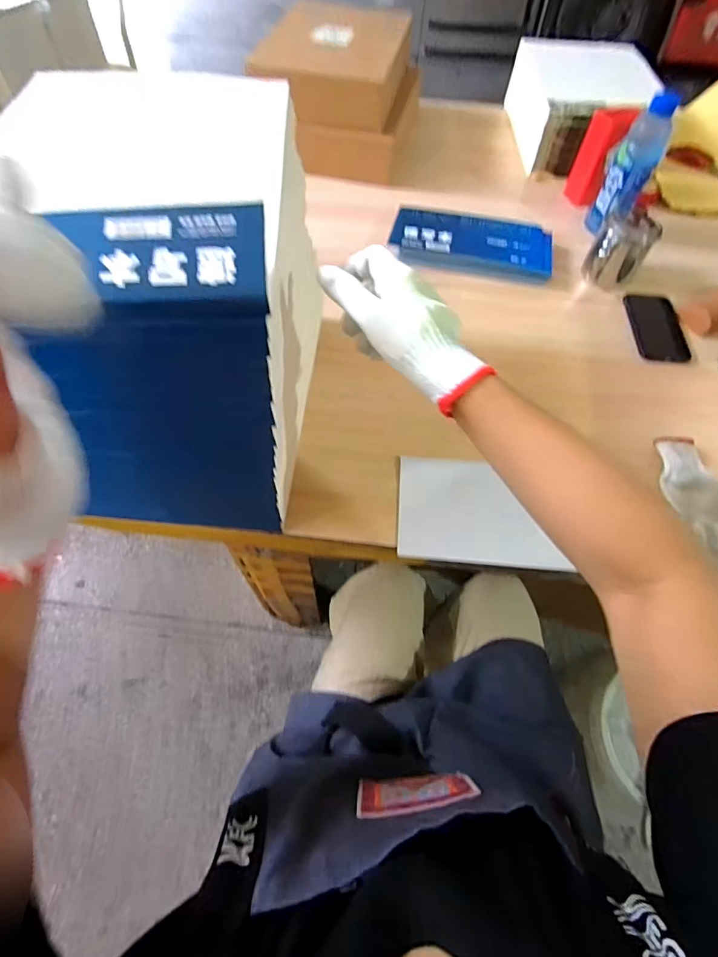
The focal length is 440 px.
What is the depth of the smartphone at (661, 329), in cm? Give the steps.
Opposite edges: (643, 294), (667, 363)
Real size across the view ≈ 11.8 cm
Size in pixels = sqrt((667 - 643)^2 + (363 - 294)^2) = 73 px
Depth = focal length * real size / size in pixels = 440 * 11.8 / 73 = 71.1 cm
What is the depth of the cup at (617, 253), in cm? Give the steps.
Opposite edges: (648, 212), (590, 284)
Real size across the view ≈ 15.5 cm
Size in pixels = sqrt((648 - 590)^2 + (284 - 212)^2) = 92 px
Depth = focal length * real size / size in pixels = 440 * 15.5 / 92 = 74.1 cm
